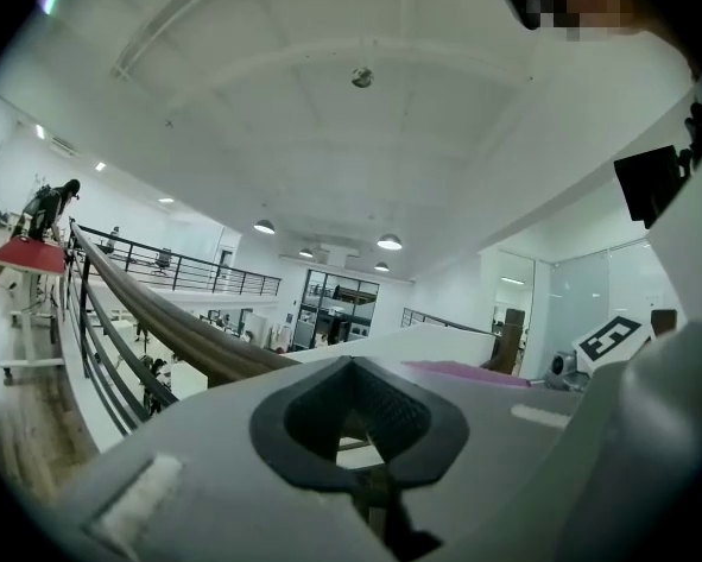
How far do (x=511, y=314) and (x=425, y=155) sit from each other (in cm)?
268.7

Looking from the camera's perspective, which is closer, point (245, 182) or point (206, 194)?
point (206, 194)

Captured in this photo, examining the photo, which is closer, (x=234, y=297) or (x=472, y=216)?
(x=472, y=216)

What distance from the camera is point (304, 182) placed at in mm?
3889

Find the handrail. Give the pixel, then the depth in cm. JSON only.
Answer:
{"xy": [191, 334], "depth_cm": 24.0}

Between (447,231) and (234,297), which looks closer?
(447,231)

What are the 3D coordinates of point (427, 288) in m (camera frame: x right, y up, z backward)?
(2.357, -0.236, -5.331)

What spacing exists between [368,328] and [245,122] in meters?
7.818

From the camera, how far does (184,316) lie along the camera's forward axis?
0.274 meters

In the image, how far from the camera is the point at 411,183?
324.8 centimetres

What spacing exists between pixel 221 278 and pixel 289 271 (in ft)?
11.556

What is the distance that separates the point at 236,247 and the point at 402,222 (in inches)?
203.16

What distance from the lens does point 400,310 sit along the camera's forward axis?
23.530ft

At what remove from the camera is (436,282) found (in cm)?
454.1

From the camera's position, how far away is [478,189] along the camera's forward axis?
218.5 cm

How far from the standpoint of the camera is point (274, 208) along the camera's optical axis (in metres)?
5.508

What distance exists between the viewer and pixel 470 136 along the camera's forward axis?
1851 millimetres

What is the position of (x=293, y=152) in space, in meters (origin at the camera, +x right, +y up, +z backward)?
(-1.131, 2.544, -2.968)
